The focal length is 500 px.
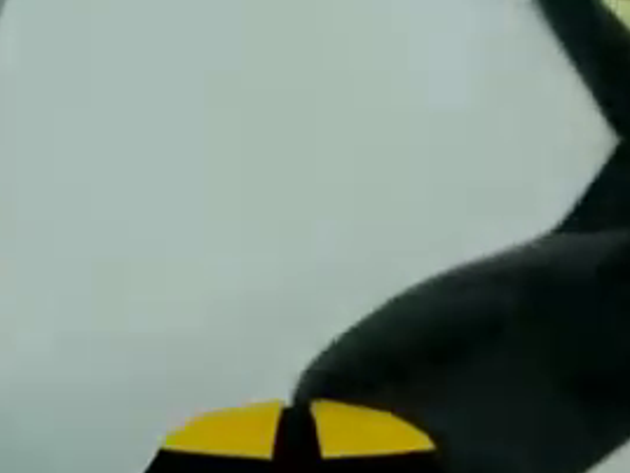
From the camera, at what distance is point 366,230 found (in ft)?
0.747

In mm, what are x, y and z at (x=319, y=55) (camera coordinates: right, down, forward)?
(4, -116, 306)

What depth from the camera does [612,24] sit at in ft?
0.821

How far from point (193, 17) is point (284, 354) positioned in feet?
0.963

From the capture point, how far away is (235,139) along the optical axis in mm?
279

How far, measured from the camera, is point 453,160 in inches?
9.40

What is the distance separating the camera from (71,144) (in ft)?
1.026

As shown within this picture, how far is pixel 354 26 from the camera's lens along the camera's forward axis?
315 mm

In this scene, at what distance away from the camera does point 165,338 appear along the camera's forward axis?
217 mm

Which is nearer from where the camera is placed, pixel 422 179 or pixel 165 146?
pixel 422 179

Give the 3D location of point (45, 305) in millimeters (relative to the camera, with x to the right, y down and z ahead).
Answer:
(-145, 41, 241)

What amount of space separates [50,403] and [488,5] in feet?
1.175

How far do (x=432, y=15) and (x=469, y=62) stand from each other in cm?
5.7

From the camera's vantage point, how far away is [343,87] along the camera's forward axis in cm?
28.3

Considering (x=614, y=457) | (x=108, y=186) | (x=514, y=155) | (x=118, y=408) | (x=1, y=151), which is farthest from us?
(x=1, y=151)

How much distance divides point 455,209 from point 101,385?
183 mm

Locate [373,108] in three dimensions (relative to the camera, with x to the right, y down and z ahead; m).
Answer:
(0.033, -0.070, 0.269)

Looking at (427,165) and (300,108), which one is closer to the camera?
(427,165)

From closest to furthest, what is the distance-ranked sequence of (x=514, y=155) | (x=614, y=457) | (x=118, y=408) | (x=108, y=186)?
1. (x=614, y=457)
2. (x=118, y=408)
3. (x=514, y=155)
4. (x=108, y=186)

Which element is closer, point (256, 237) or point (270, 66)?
point (256, 237)

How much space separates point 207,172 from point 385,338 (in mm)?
163

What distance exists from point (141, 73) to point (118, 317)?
0.198 m

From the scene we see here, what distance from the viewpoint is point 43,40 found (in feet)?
1.386
